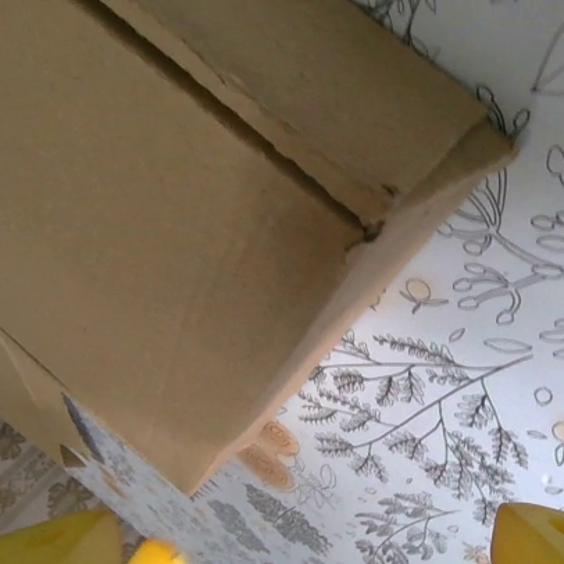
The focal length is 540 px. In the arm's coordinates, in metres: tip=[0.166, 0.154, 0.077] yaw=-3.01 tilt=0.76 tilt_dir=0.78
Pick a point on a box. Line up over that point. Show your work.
Box: pixel (175, 188)
Spot straight below the gripper: (478, 299)
Gap right in the picture ≈ -0.050 m
Gap up in the picture ≈ 0.035 m
Picture right, in the arm's axes = (cos(yaw), sin(yaw)) = (cos(-3.01), sin(-3.01)) = (-0.991, -0.131)
Picture up, in the arm's axes = (-sin(yaw), cos(yaw)) = (0.131, -0.991)
Move = gap right · picture right + gap up · picture up = -0.050 · (-0.991, -0.131) + 0.035 · (0.131, -0.991) = (0.054, -0.028) m
Goal = tip + move = (0.166, 0.154) + (0.054, -0.028) = (0.220, 0.126) m
Distance to move = √(0.054² + (-0.028)²) = 0.061 m
Lined up already (within 0.02 m)? 0.061 ≥ 0.02, so no
